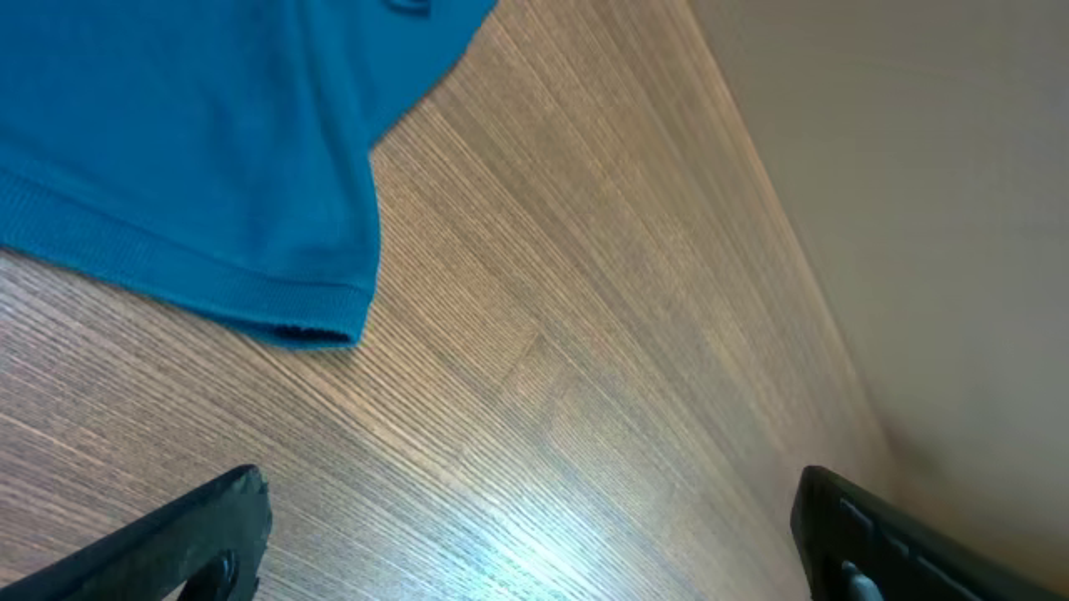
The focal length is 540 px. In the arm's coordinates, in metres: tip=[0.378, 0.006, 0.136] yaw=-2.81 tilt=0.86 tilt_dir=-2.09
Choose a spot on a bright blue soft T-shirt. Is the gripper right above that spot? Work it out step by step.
Bright blue soft T-shirt: pixel (197, 111)
Spot straight below the gripper: (276, 405)
Gap right in the picture ≈ -0.034 m
Gap up in the picture ≈ 0.103 m
Picture right, in the arm's axes = (cos(yaw), sin(yaw)) = (cos(-2.81), sin(-2.81)) = (-0.946, -0.326)
Picture up, in the arm's axes = (-sin(yaw), cos(yaw)) = (0.326, -0.946)
Move = gap right × picture right + gap up × picture up = -0.034 × (-0.946, -0.326) + 0.103 × (0.326, -0.946) = (0.066, -0.086) m
Goal = tip + move = (0.378, 0.006) + (0.066, -0.086) = (0.444, -0.080) m
Length of the move = √(0.066² + (-0.086)²) = 0.108 m
Lined up (within 0.02 m)? 0.108 ≥ 0.02, so no
